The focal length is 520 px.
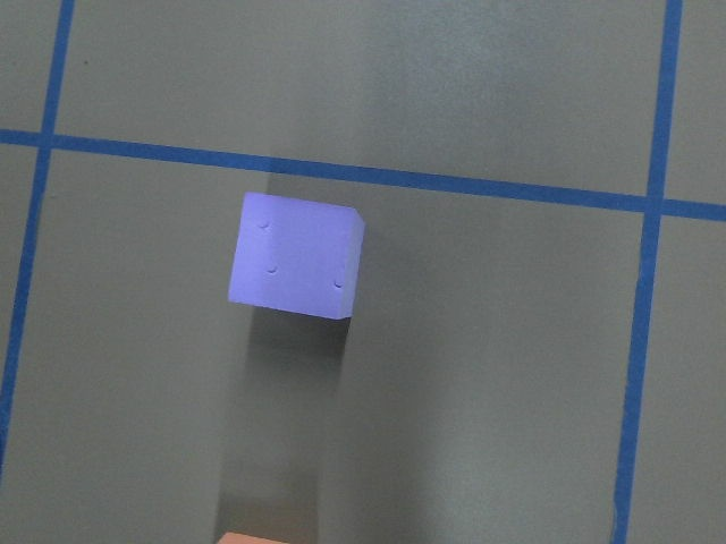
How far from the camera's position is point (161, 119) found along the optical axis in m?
0.371

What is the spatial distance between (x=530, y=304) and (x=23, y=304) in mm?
352

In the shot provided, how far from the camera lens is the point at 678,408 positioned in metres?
0.322

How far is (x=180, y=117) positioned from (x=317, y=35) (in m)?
0.111

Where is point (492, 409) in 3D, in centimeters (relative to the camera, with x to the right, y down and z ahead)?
(8.3, 8.9, 33.4)

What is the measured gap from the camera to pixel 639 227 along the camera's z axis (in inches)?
13.05

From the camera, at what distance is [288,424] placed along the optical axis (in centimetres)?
34.7

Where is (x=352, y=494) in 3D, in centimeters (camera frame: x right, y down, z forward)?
(-0.7, 14.6, 33.9)

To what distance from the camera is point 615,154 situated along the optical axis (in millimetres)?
336

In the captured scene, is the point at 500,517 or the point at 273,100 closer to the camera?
the point at 500,517

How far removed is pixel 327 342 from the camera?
347 mm

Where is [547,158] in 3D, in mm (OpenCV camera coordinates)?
(120, -73, 340)

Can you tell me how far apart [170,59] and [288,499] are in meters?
0.315

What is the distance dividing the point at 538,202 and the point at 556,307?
2.71 inches

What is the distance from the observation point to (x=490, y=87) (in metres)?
0.347

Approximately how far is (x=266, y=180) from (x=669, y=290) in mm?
271

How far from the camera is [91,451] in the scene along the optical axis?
360 millimetres

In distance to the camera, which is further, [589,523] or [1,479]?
[1,479]

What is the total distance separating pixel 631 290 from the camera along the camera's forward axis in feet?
1.081

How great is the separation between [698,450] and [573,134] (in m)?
0.212
